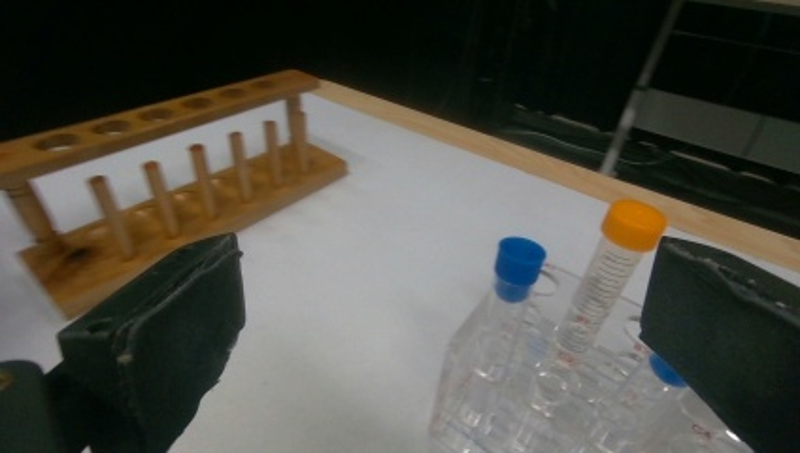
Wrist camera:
If the two vertical halves of the frame changed places, would the blue cap at 521,253 be found to the right of the centre line? no
Panning which way, left or right, would carry the blue cap at 521,253 out of view before it ever reaches the centre? left
Should the camera swing right or left to carry the wooden peg rack at 83,261 away from the centre of the view? right
